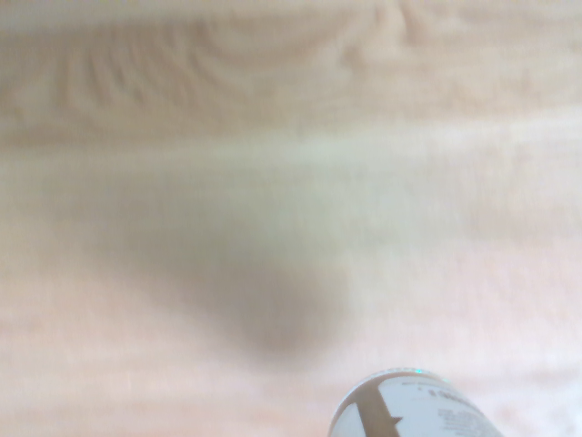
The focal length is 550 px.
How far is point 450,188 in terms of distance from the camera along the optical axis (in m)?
0.21

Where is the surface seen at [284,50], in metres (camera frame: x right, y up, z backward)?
(-0.003, 0.061, -0.207)

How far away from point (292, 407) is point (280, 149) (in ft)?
0.32

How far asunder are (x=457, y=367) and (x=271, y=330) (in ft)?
0.23

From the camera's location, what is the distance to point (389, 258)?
208mm

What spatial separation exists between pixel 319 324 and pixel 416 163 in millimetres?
71

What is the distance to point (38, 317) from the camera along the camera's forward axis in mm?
209

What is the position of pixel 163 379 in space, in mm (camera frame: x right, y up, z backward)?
(-49, -63, -210)

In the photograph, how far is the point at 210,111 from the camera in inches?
8.19

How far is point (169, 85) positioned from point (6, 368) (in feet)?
0.40

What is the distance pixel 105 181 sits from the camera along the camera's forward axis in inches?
8.20

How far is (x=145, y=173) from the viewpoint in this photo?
0.21 m

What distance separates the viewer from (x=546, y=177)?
0.21m

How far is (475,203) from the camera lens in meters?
0.21
